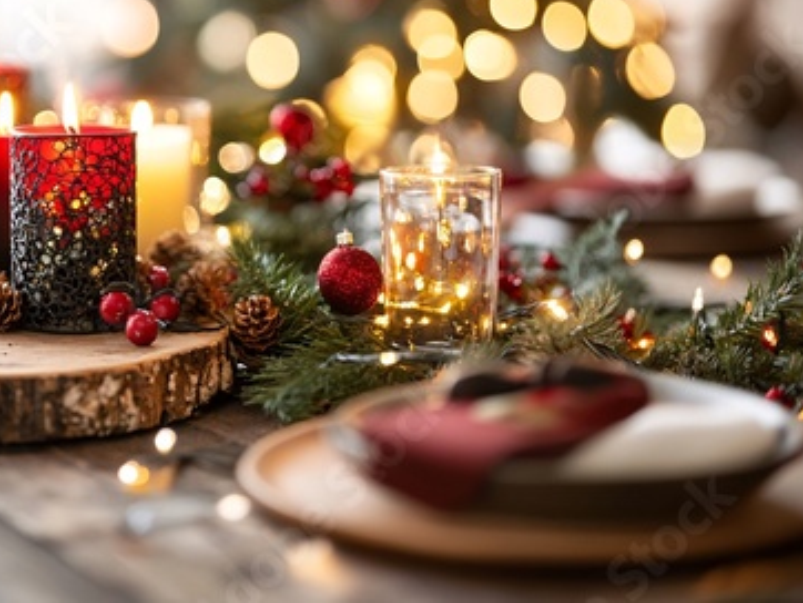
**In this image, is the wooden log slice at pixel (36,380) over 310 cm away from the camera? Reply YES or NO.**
NO.

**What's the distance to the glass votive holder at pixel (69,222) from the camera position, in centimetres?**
About 148.0 cm.

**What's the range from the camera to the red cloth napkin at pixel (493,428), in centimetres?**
The camera is 120.9 cm from the red cloth napkin at pixel (493,428).

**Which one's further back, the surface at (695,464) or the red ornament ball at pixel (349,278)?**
Probably the red ornament ball at pixel (349,278).

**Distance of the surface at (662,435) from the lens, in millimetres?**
Maybe 1209 mm.

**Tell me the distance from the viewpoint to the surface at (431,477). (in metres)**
Its depth is about 1.208 m.

